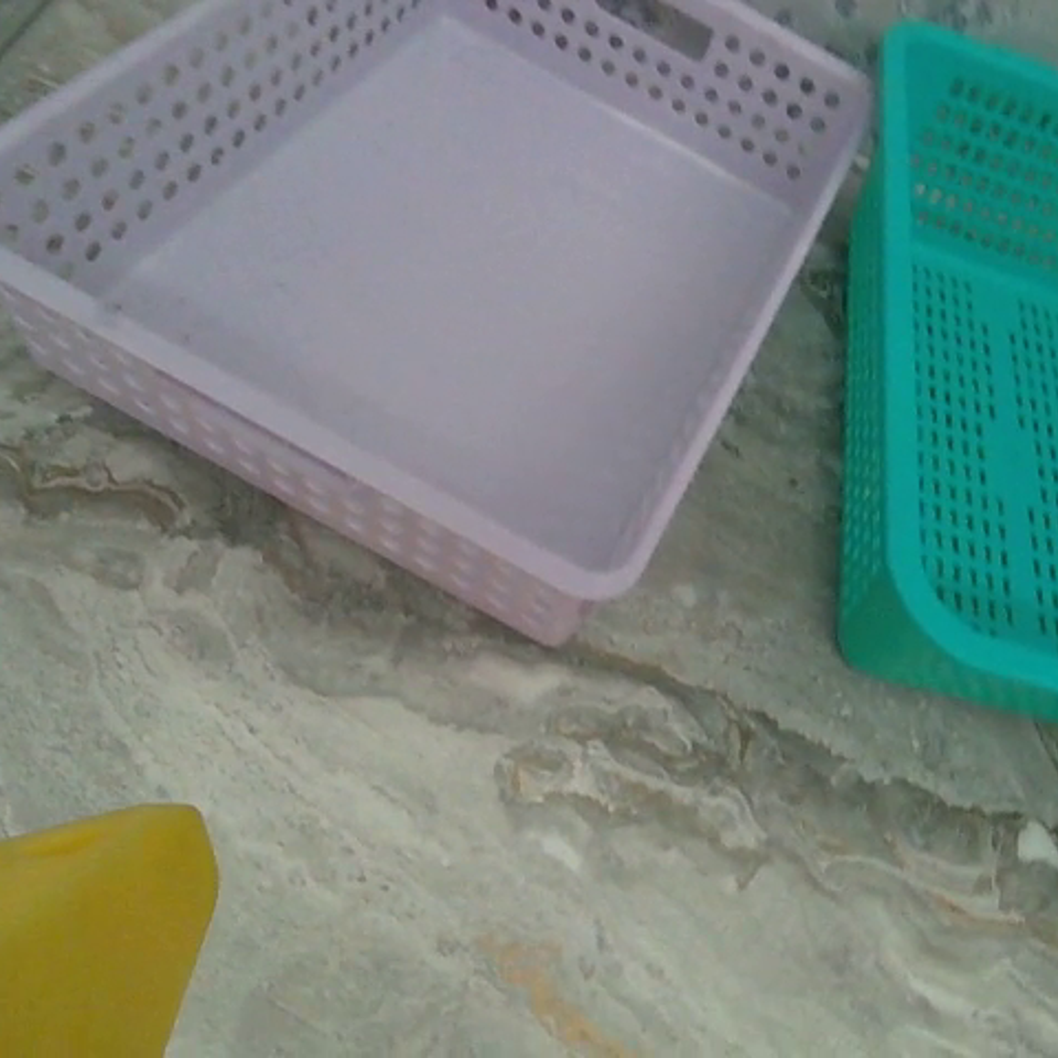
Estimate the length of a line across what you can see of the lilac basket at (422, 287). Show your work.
Actual size ≈ 25.6 cm
Edges: (130, 44), (742, 378)
Apparent size = sqrt((742 - 130)^2 + (378 - 44)^2) = 697 px
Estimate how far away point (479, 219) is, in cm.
42.7
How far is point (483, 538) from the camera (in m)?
0.260
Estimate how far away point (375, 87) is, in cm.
44.9
